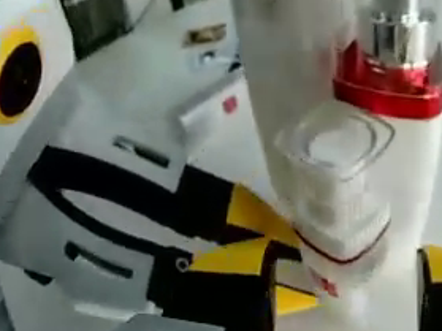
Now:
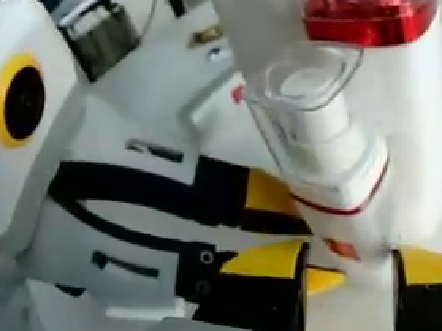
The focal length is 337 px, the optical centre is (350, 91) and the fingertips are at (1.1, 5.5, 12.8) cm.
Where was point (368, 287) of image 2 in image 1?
[338, 319]
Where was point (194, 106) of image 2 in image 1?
[184, 109]
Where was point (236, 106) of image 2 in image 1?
[227, 116]
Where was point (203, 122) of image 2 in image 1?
[192, 127]
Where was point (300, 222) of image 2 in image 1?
[286, 247]
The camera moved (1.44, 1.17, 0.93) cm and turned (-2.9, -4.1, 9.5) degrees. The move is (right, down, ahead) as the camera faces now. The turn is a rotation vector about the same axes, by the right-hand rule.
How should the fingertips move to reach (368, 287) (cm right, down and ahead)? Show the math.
Match in image 1: (338, 319)
Lens distortion: too large to triangulate
Estimated depth ≈ 14.4 cm
Right of the camera ≈ 0.9 cm
Down from the camera ≈ 9.5 cm
Offset = (right, down, depth) − fingertips = (0.9, 9.5, 14.4) − (1.1, 5.5, 12.8) = (-0.2, 4.0, 1.6) cm
If I closed now, would that point be between the fingertips? no
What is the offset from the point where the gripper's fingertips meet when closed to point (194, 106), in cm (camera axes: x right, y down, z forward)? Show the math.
Match in image 1: (184, 109)
Lens distortion: noticeable, but triangulation still works here
With the camera's turn undone = (184, 109) rotated by (2.9, 4.1, -9.5) degrees = (217, 116)
Parallax in x = 217 − 194 = 23 px
Pixels from centre = 217 − 350 = -133 px
Depth = (focal length × move right − pixels from centre × move ahead) ÷ parallax = (337 × 1.44 − (-133) × 0.93) ÷ 23 = (485.28 − (-123.69)) ÷ 23 = 608.97 ÷ 23 = 26.5 cm
Right of the camera ≈ -13.3 cm
Down from the camera ≈ 1.3 cm
Offset = (right, down, depth) − fingertips = (-13.3, 1.3, 26.5) − (1.1, 5.5, 12.8) = (-14.4, -4.2, 13.7) cm
If I closed now, would that point be between the fingertips? no
